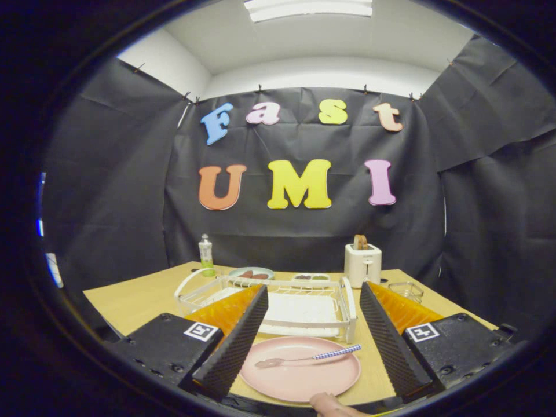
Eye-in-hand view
Tell me the distance from the viewpoint to the soap bottle located at column 206, row 254. (in millimetres) Number only.

739

Find the depth of the white dish rack located at column 303, row 310. (in millimetres) Number only.

446

Estimate the camera's range to the white toaster located at column 362, row 263. (in millimetres) Number only.

588

